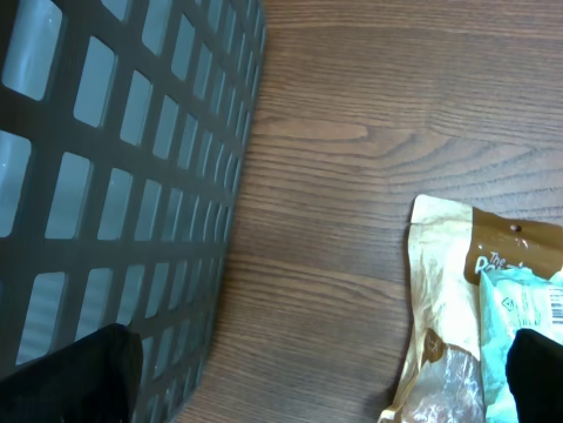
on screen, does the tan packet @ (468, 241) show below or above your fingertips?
above
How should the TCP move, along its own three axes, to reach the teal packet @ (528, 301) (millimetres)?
138 millimetres to the right, 88 millimetres down, 125 millimetres forward
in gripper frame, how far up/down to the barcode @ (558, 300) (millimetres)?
92 millimetres down
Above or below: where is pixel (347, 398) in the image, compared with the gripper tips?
below
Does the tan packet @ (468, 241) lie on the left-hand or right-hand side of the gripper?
right
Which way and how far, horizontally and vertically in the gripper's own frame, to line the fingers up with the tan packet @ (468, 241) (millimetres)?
109 millimetres to the right, 67 millimetres down
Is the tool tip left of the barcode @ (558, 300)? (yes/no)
yes
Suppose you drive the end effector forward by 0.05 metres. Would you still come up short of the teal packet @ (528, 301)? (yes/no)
yes
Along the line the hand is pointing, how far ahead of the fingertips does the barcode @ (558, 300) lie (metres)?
0.131 metres
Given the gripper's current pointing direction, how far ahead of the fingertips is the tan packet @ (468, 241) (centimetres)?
16.6 centimetres
